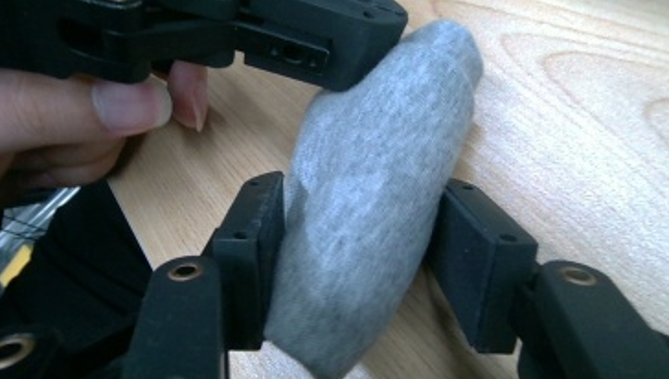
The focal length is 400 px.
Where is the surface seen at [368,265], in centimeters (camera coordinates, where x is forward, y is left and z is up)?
(7.3, -0.6, -1.4)

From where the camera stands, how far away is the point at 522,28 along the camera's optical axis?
12.8cm

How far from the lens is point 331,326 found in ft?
0.239

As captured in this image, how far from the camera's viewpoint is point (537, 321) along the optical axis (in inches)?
2.41

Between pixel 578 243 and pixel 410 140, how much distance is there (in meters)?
0.053

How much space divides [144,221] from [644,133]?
0.530ft

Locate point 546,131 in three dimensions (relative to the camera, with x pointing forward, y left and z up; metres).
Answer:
(0.112, -0.059, 0.016)

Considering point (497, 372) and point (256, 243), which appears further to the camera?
point (497, 372)

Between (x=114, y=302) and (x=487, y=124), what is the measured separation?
0.625 feet

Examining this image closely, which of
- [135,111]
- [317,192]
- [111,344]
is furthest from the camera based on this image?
[135,111]

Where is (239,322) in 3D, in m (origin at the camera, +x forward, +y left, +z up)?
(0.070, 0.017, -0.024)

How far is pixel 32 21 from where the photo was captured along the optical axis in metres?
0.081

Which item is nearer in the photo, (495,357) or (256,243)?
(256,243)

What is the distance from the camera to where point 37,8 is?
7.9 cm

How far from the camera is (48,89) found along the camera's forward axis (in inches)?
3.82

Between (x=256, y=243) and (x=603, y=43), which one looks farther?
(x=603, y=43)

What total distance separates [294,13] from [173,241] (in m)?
0.090

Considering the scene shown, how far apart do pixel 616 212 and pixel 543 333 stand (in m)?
0.056

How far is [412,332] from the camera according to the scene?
10.3 cm

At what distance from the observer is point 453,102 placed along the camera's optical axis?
0.284ft

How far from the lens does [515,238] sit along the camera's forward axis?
0.067 m

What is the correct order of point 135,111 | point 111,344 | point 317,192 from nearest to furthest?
point 111,344 → point 317,192 → point 135,111
